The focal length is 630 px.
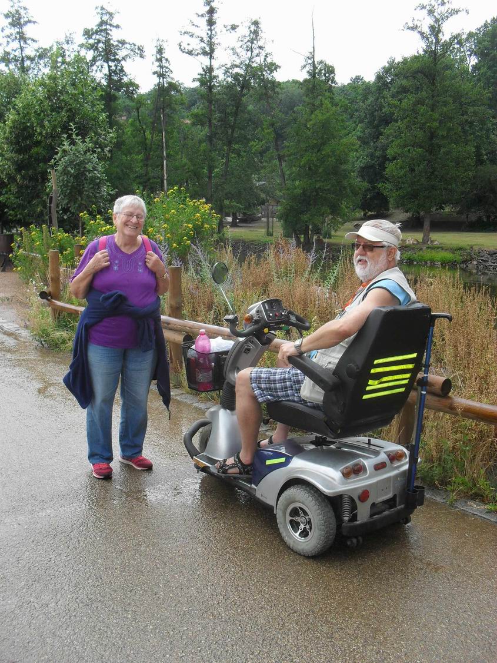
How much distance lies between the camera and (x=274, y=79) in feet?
139

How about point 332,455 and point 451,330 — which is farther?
point 451,330

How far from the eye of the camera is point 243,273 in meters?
8.59

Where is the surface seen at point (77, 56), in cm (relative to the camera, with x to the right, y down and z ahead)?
(-581, -931, 2144)

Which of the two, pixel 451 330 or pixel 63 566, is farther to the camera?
pixel 451 330

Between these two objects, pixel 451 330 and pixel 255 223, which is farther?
pixel 255 223

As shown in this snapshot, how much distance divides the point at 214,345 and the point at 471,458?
1.81 m

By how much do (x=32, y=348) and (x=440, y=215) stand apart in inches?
1918

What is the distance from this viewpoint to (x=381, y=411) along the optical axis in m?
3.27

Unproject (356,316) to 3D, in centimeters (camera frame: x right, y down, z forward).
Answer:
(51, -7, 301)

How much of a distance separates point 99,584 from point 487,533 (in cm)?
212

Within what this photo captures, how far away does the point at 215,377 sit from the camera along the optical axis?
4.05 m

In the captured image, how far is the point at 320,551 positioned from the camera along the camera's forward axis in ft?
10.5

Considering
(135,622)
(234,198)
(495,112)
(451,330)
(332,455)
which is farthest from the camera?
(495,112)

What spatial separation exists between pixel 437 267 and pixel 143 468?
30266mm

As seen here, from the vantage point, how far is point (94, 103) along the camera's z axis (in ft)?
68.4

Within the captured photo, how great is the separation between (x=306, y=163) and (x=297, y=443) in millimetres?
37370

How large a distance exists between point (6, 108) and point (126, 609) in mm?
24849

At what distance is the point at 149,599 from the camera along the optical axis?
290 cm

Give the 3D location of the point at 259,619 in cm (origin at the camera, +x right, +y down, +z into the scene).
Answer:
(5, 126, 276)

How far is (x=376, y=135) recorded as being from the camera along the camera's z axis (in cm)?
5378

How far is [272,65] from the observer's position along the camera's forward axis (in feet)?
137

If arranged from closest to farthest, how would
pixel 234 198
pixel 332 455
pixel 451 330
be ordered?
pixel 332 455 < pixel 451 330 < pixel 234 198
